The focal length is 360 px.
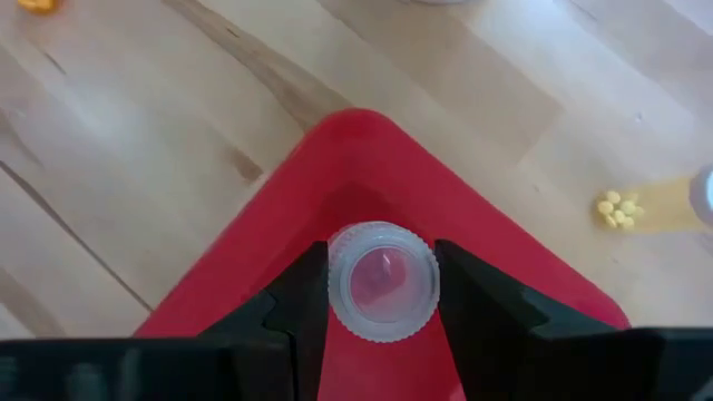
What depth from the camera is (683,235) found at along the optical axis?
177 millimetres

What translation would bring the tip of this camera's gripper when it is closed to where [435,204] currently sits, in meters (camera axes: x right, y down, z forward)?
(0.016, -0.016, 0.014)

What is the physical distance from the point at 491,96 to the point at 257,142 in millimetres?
123

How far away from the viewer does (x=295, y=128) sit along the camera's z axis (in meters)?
0.185

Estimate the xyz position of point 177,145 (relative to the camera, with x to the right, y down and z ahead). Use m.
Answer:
(-0.090, -0.027, 0.183)

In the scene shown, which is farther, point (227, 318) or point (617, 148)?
point (617, 148)

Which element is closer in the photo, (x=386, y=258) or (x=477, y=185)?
(x=386, y=258)

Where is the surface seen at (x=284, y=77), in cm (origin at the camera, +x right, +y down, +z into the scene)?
(-3.7, -6.3, 18.9)

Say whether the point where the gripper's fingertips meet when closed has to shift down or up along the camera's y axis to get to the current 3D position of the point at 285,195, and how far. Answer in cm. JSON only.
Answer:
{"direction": "up", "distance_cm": 1.9}

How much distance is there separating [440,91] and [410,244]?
118 mm

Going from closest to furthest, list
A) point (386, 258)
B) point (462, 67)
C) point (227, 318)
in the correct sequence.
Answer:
point (227, 318) → point (386, 258) → point (462, 67)

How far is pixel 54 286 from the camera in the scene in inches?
6.79

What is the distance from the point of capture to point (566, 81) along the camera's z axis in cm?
19.0

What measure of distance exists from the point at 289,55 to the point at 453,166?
0.340 feet

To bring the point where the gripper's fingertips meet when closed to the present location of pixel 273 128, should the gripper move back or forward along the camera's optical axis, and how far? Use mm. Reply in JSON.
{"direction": "forward", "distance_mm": 76}

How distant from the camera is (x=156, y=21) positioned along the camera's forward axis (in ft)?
0.636

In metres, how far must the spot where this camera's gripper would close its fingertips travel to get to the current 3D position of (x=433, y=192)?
0.028

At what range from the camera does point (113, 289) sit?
0.172 m

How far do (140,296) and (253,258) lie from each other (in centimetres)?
8.9

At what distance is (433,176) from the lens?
11.8 cm

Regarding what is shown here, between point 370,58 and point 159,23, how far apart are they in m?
0.115

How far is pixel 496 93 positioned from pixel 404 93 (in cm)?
4.8

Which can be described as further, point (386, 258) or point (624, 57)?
point (624, 57)

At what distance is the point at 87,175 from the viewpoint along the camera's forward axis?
7.12 inches

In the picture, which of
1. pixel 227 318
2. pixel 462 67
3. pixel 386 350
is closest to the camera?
pixel 227 318

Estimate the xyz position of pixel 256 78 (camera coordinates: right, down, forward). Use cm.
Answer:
(-5.1, -6.2, 18.9)

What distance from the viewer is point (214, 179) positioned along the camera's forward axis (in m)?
0.181
